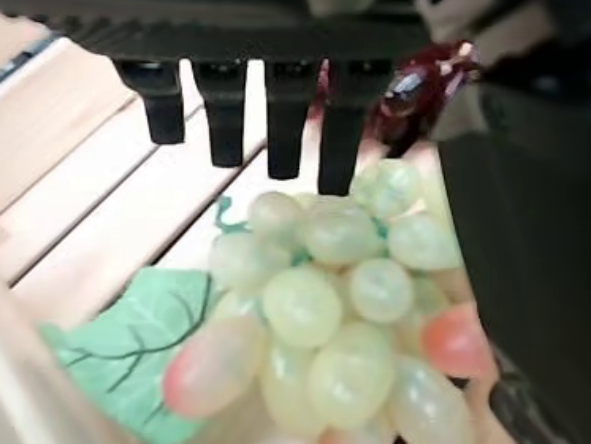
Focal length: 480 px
### What's the distance from my viewpoint to pixel [330, 428] in centimetres? Leave out the unit.
11.9

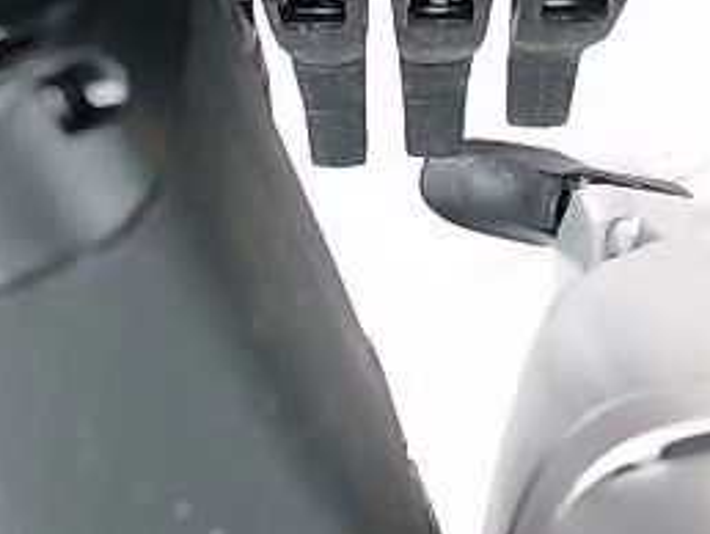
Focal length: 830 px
### What's the distance from my viewpoint to pixel [301, 381] in centimetres? Leave out the unit.
7.3

